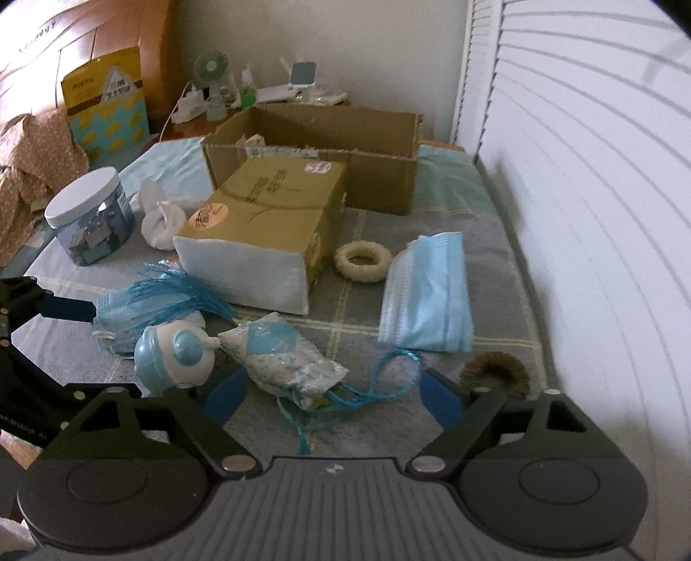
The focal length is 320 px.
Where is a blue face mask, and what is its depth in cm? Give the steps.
Pixel: (426, 306)
Opposite edges: (385, 288), (468, 293)
Apparent span = sqrt((468 - 385)**2 + (293 - 288)**2) = 83 px
Real span ~ 5.5 cm
Depth = focal length * real span / apparent span = 320 * 5.5 / 83 = 21.2 cm
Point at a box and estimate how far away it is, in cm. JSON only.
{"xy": [375, 143], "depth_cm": 38.1}
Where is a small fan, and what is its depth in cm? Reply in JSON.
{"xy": [212, 65], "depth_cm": 65.8}
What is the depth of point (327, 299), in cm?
23.9
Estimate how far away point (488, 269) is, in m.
0.252
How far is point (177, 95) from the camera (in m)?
0.793
